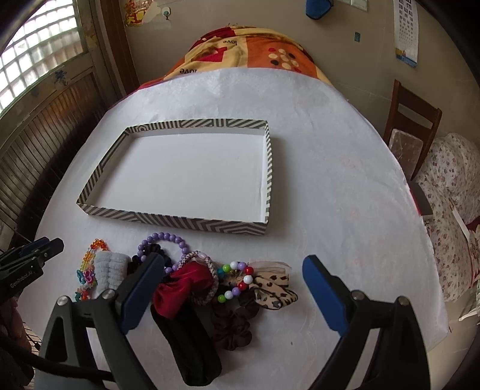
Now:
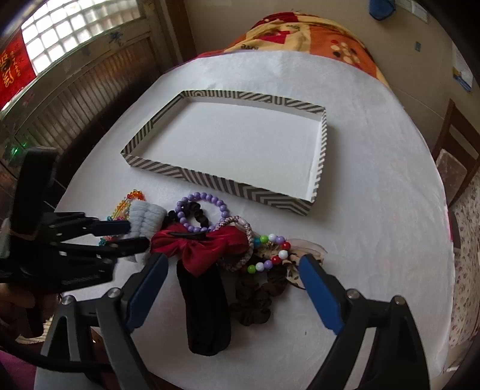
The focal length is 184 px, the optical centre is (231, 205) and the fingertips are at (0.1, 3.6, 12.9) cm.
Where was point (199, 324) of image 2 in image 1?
[186, 359]
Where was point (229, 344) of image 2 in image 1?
[221, 370]
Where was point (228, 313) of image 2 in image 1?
[211, 343]
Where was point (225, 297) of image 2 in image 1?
[205, 330]
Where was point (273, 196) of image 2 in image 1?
[227, 224]
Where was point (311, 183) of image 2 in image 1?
[263, 203]
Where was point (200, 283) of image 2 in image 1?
[177, 323]
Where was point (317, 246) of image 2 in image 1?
[279, 264]
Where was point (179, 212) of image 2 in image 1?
[141, 256]
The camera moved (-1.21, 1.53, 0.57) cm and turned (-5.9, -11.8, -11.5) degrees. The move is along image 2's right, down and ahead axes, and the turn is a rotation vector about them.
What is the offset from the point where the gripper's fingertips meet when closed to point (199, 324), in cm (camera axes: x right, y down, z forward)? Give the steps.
In image 1: (186, 359)
Lens distortion: too large to triangulate
Estimated depth ~ 15.1 cm
Right of the camera ~ -3.2 cm
Down from the camera ~ 11.7 cm
From the fingertips = (right, down, depth) - fingertips = (-3.2, 11.7, 15.1) - (0.1, 3.6, 12.9) = (-3.3, 8.1, 2.2) cm
Between the fingers? no
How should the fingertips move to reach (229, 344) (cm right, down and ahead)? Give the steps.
In image 1: (221, 370)
Lens distortion: too large to triangulate
Estimated depth ~ 15.2 cm
Right of the camera ~ -0.3 cm
Down from the camera ~ 14.5 cm
From the fingertips = (right, down, depth) - fingertips = (-0.3, 14.5, 15.2) - (0.1, 3.6, 12.9) = (-0.4, 10.9, 2.3) cm
Between the fingers? no
